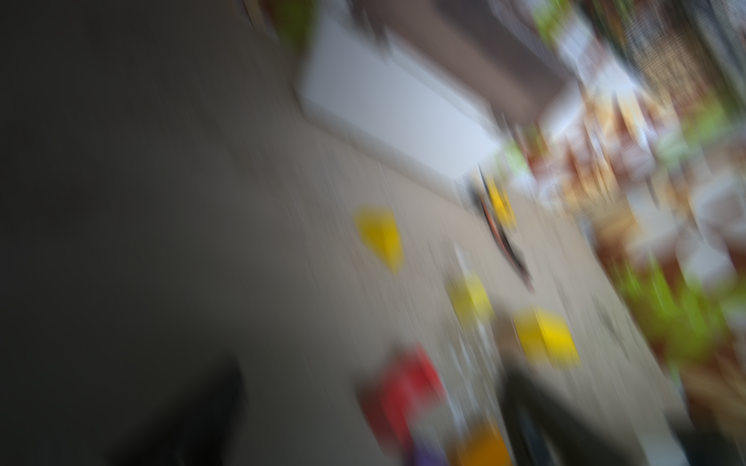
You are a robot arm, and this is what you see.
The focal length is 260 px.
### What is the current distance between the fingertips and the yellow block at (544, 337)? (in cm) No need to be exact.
Roughly 27cm.

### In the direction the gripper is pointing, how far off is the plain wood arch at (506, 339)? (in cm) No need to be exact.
Roughly 16cm.

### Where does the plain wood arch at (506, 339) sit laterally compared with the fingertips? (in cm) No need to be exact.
17cm to the right.

